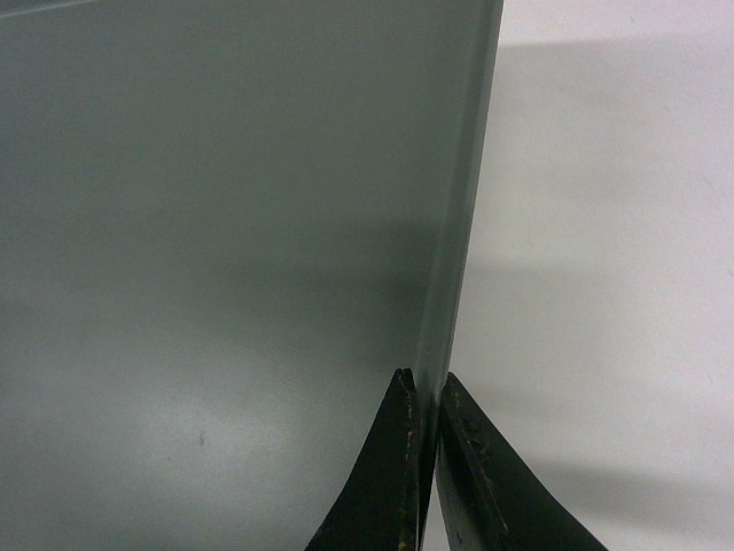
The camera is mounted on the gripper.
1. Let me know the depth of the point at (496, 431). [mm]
roughly 80 mm
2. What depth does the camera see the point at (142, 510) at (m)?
roughly 0.121 m
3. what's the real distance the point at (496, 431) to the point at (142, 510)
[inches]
roughly 3.9 in
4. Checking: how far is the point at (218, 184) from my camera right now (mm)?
roughly 140 mm
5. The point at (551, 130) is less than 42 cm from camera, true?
yes
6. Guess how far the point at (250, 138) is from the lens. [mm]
roughly 142 mm
